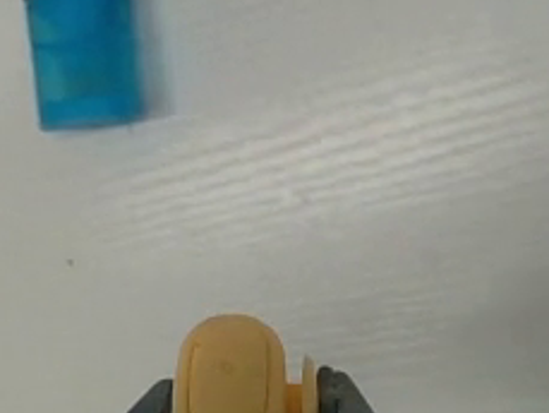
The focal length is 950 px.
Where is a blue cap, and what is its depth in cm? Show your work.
Location: (82, 18)
Edge pixels: (34, 61), (134, 48)
Apparent span = sqrt((134 - 34)^2 + (61 - 48)^2) = 101 px
Actual span: about 2.5 cm
Depth = focal length * actual span / apparent span = 950 * 2.5 / 101 = 23.5 cm
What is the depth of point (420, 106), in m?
0.203
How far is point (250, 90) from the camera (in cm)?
21.9
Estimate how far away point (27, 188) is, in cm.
25.1
